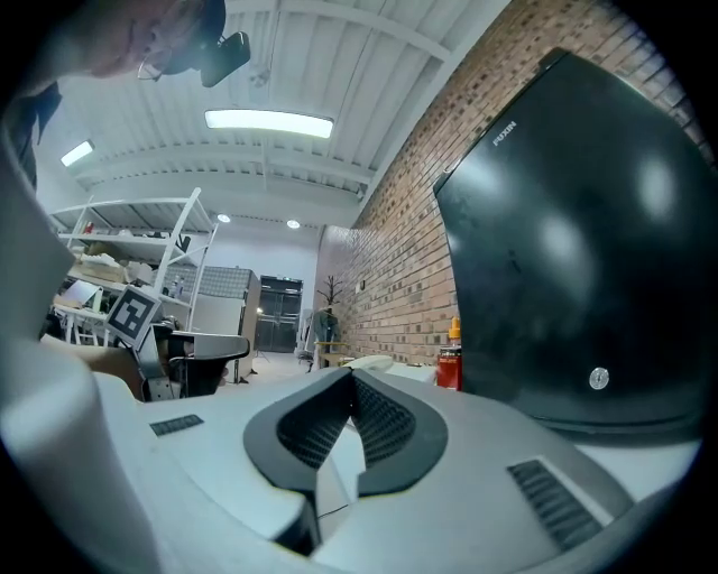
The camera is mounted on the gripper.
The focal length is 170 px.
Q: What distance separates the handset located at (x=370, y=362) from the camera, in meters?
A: ~0.36 meters.
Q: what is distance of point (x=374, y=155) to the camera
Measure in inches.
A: ~70 inches.
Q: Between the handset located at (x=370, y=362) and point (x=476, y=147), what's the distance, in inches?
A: ~19 inches.
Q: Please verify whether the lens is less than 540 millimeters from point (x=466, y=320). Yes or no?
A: Yes.
